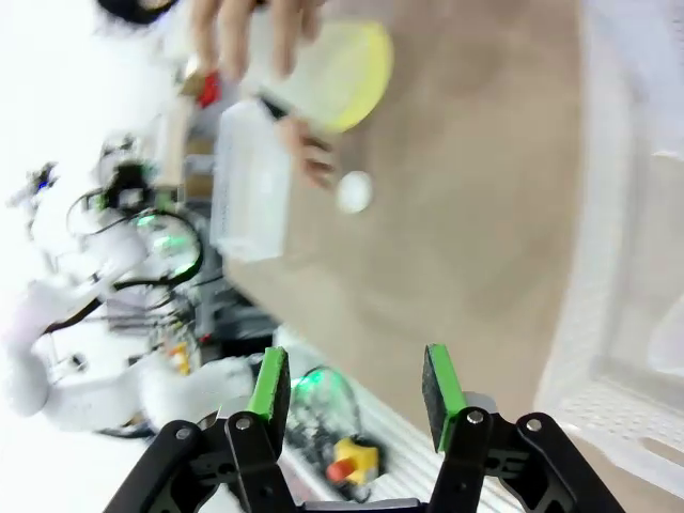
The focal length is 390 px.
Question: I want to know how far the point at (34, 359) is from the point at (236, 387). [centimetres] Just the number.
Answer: 44.1

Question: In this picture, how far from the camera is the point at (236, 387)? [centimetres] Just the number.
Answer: 79.7

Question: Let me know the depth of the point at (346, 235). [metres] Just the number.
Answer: 0.537

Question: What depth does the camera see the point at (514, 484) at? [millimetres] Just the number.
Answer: 92

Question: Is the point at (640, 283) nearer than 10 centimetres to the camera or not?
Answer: No.

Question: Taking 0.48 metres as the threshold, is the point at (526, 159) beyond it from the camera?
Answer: No.

